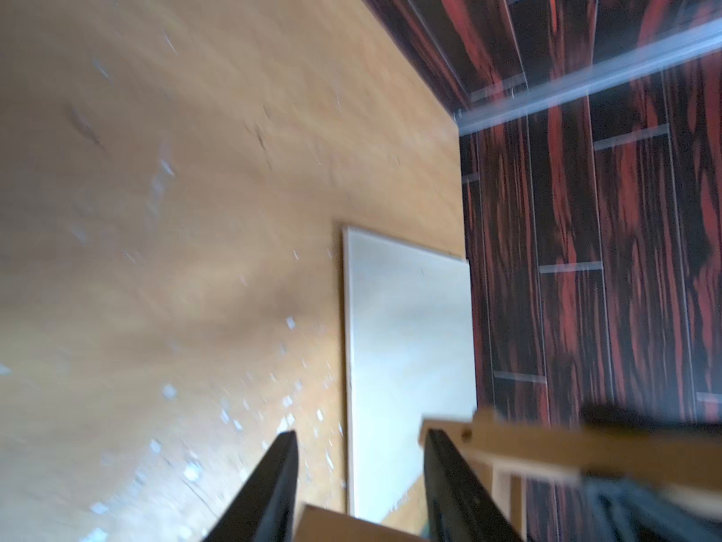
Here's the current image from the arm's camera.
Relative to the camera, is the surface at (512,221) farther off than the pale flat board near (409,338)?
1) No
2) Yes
2)
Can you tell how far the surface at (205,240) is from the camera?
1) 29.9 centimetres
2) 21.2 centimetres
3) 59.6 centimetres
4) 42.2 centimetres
2)
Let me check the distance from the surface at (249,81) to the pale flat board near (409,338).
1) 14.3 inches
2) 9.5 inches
1)
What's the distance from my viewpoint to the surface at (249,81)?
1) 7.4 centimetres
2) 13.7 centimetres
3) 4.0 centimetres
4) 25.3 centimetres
4)
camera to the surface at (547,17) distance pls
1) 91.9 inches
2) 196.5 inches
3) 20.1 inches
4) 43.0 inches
3)
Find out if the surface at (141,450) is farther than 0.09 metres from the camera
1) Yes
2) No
1)
